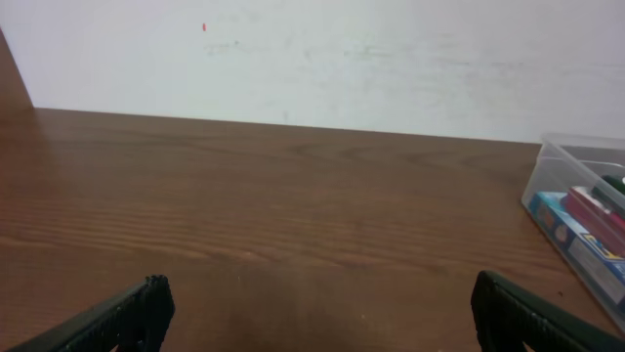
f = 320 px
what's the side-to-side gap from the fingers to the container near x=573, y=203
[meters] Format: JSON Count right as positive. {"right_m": 0.289}
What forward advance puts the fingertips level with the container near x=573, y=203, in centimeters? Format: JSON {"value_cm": 23.2}
